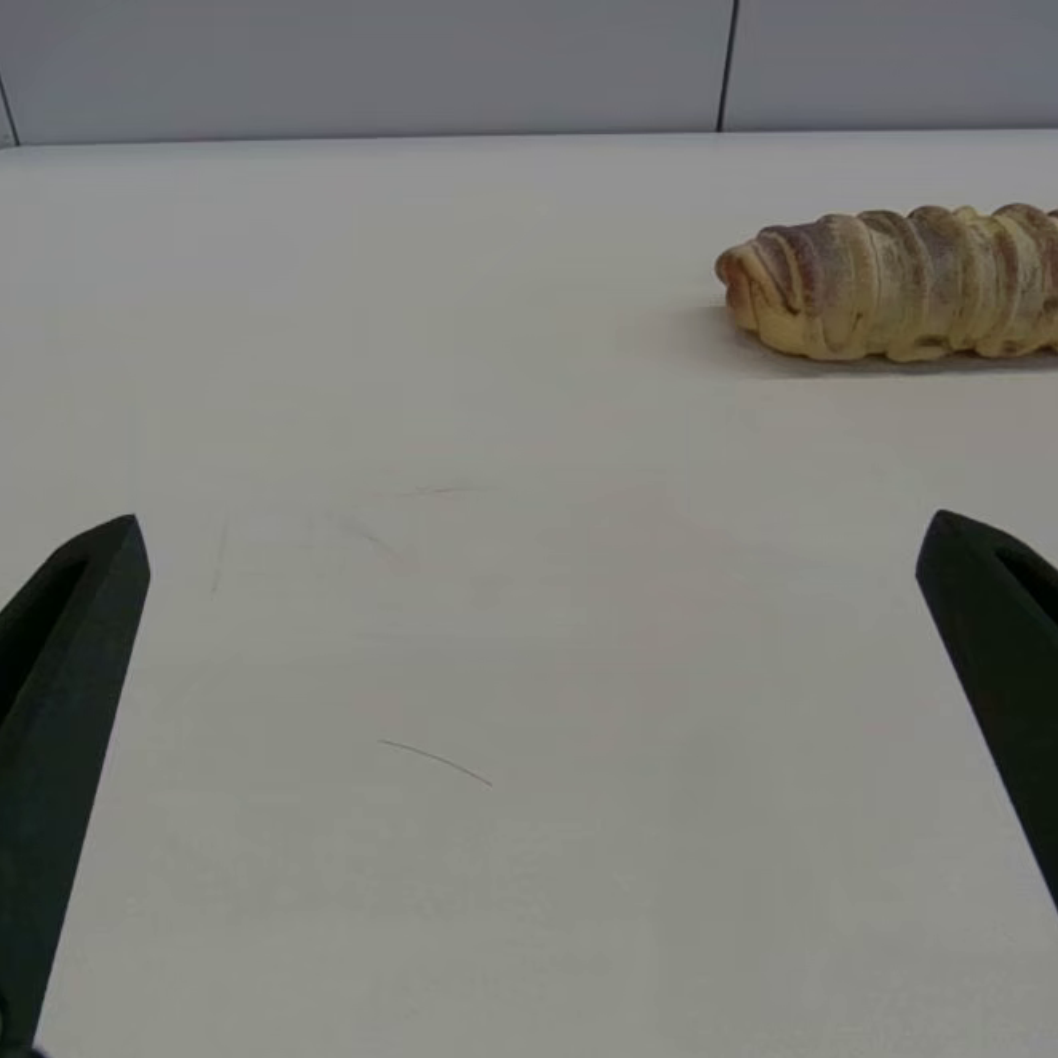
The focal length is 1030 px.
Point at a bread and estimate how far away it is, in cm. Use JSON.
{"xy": [940, 282], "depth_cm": 36.6}
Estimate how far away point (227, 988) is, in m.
0.207
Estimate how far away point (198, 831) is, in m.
0.236
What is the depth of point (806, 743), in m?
0.252
